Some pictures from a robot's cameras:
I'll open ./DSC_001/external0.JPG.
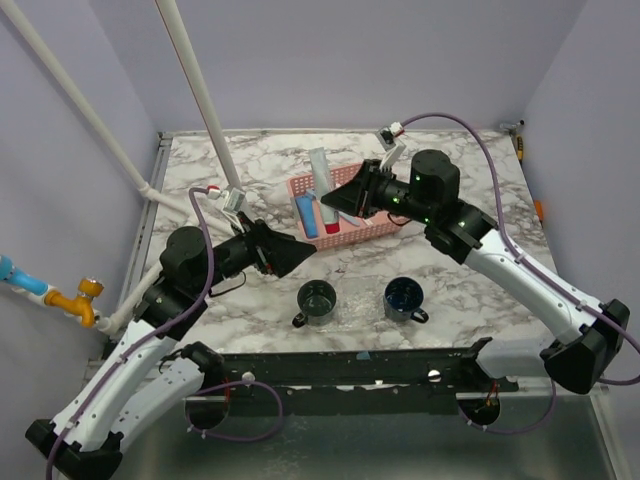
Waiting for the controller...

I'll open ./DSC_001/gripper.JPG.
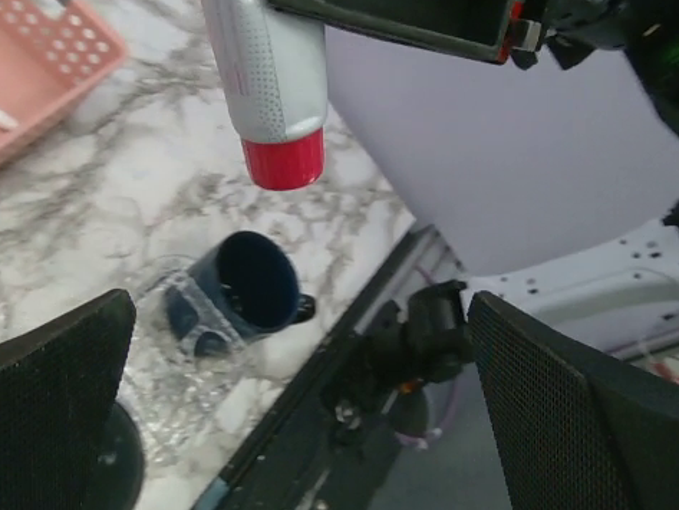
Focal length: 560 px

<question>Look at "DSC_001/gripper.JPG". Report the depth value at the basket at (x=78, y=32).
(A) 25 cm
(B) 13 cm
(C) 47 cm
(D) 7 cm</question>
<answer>C</answer>
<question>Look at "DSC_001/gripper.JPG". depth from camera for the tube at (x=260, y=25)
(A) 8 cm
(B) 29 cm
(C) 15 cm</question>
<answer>C</answer>
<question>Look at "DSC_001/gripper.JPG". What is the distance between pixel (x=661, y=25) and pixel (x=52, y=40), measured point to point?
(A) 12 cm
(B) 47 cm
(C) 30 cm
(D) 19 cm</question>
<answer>B</answer>
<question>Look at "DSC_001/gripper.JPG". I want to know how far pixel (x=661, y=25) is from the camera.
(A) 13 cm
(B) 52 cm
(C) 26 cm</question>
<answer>C</answer>
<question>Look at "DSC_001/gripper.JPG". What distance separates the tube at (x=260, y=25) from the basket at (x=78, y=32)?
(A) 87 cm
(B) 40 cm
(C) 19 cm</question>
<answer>B</answer>
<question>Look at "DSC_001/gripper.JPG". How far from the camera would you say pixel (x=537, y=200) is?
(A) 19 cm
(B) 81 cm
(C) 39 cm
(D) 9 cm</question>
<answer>B</answer>
